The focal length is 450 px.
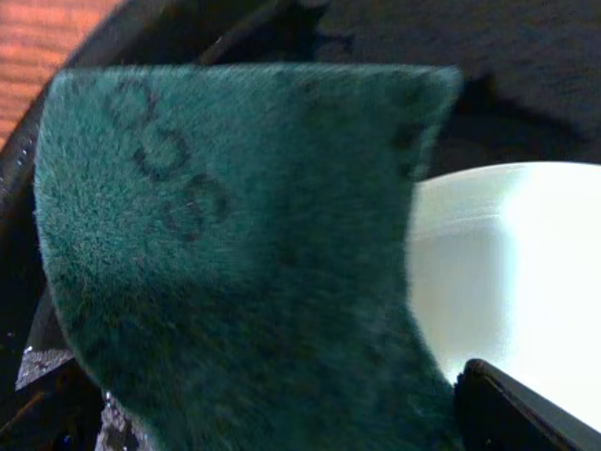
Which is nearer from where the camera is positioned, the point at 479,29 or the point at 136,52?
the point at 136,52

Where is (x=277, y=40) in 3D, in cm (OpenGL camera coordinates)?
(-0.7, 5.4, -13.0)

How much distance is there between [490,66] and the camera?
0.436 feet

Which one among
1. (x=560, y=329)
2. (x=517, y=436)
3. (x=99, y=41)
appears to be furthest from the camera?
(x=560, y=329)

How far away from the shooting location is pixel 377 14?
5.22 inches

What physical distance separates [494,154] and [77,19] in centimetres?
12.9

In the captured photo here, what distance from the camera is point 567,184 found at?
12.6 centimetres

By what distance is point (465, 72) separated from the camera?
5.22 inches

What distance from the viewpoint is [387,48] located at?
132 millimetres

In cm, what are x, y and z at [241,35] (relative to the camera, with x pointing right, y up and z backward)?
(-1.7, 5.5, -12.9)

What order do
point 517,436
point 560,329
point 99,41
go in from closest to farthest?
point 517,436
point 99,41
point 560,329

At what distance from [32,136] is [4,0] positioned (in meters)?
0.06

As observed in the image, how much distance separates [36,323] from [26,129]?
0.173ft

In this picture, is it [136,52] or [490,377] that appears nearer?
[490,377]

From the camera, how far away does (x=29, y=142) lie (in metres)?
0.10

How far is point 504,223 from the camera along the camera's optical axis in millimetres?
128

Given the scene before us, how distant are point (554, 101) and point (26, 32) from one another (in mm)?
157

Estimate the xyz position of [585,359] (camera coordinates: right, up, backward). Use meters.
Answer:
(0.078, -0.037, -0.126)

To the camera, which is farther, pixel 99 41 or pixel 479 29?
pixel 479 29

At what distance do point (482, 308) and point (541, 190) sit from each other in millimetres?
37

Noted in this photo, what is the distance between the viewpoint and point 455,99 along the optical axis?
0.13 m

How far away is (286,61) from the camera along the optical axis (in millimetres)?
130
